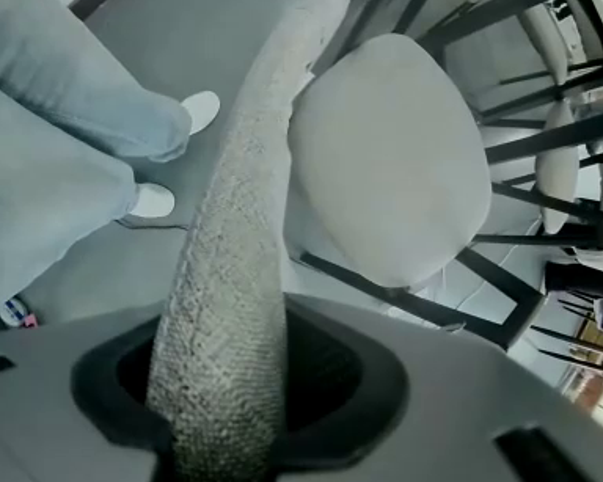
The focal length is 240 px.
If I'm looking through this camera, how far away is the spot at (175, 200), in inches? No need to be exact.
Roughly 27 inches
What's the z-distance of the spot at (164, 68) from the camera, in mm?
Roughly 551 millimeters
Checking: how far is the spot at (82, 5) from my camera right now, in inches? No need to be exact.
Roughly 13 inches
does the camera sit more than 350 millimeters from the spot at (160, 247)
Yes
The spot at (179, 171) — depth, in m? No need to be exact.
Roughly 0.67 meters
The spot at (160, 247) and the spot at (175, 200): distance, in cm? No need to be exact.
Roughly 17 centimeters
